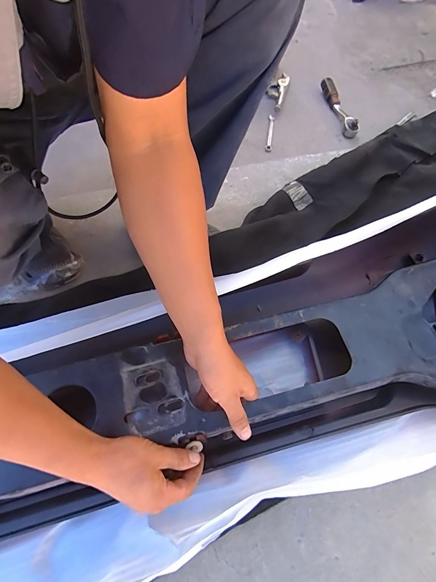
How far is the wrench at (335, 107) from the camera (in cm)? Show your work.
Opposite edges: (324, 77), (355, 137)
Physical size across the line of sight ≈ 19.3 cm
Apparent size = √((355 - 324)² + (137 - 77)²) = 68 px
Focal length ≈ 300 px
Distance from the camera = focal length · physical size / apparent size = 300 · 19.3 / 68 = 85.1 cm
